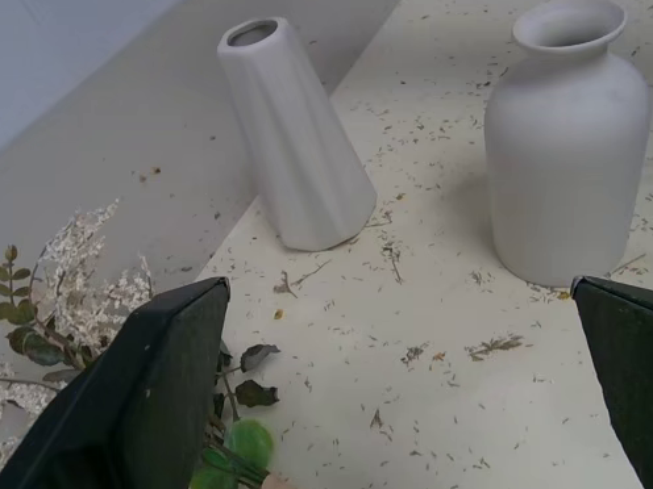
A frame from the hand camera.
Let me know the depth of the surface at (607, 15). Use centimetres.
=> 21.4 centimetres
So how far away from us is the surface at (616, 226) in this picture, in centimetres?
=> 25.5 centimetres
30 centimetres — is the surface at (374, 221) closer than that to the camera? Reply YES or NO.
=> NO
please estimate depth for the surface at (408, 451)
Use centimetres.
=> 24.6 centimetres
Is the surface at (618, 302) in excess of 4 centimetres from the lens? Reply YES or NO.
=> YES
